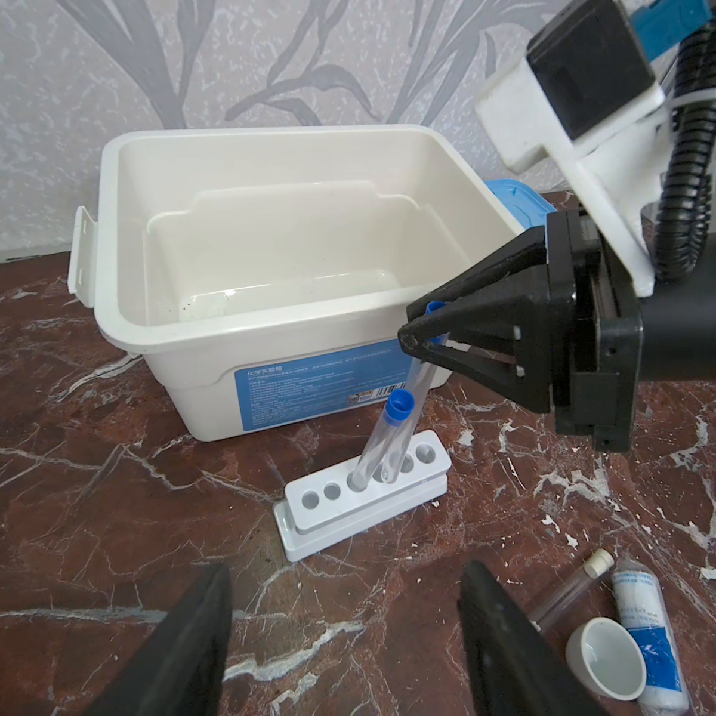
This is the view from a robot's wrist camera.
Prompt: Say how the jaws should travel, in their own frame, to arrive at the small white dish at x=605, y=657. [cm]
Response: 19.6 centimeters to the right / 23.4 centimeters down / 11.0 centimeters forward

